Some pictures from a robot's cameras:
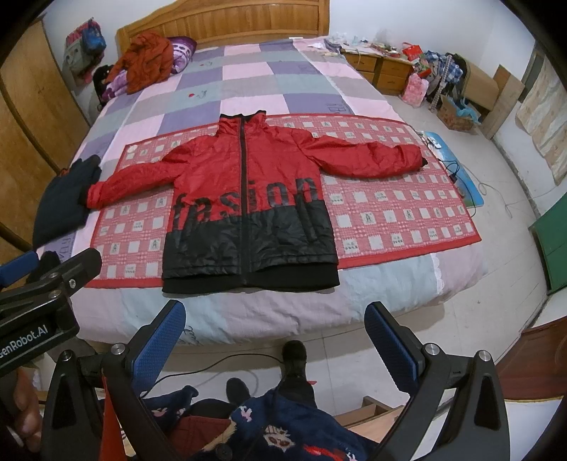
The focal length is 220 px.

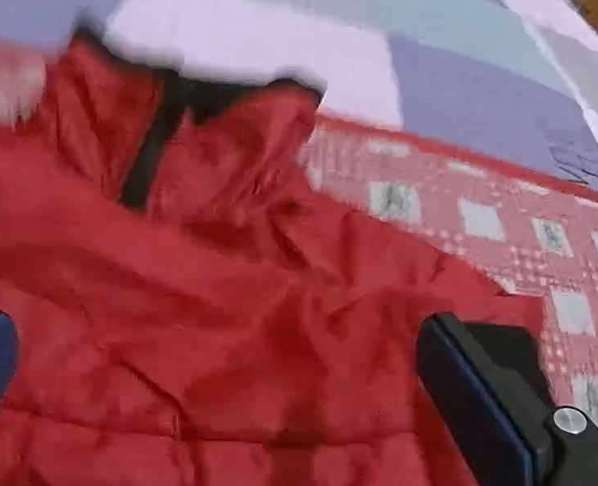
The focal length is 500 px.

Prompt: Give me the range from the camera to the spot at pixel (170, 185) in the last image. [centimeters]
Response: 25.9 cm

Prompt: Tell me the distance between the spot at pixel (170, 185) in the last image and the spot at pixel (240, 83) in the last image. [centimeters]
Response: 8.1 cm

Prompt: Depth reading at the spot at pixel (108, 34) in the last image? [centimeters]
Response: 41.3 cm

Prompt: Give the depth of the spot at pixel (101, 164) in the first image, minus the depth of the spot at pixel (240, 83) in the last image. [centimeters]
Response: 43.8 cm

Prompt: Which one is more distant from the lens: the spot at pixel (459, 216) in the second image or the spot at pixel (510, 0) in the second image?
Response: the spot at pixel (510, 0) in the second image

